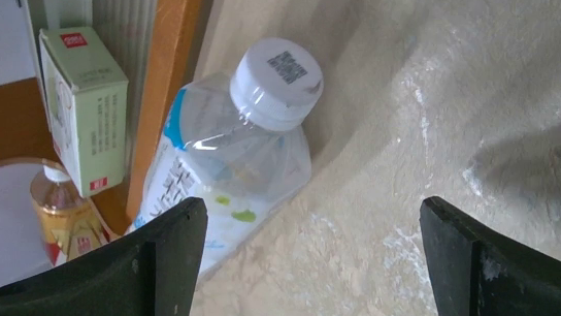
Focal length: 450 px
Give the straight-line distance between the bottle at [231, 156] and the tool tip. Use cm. Approx. 3.6 centimeters.
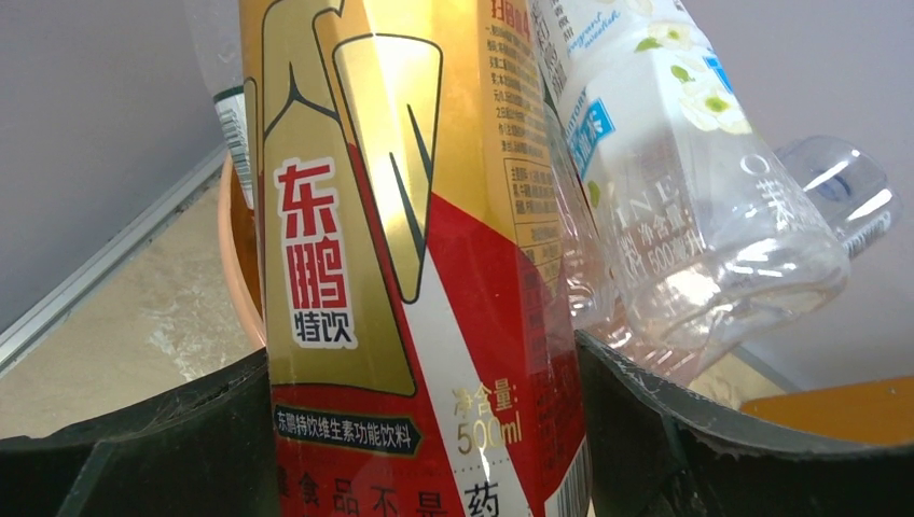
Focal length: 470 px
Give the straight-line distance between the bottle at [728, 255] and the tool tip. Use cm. Approx. 9.1 centimeters.
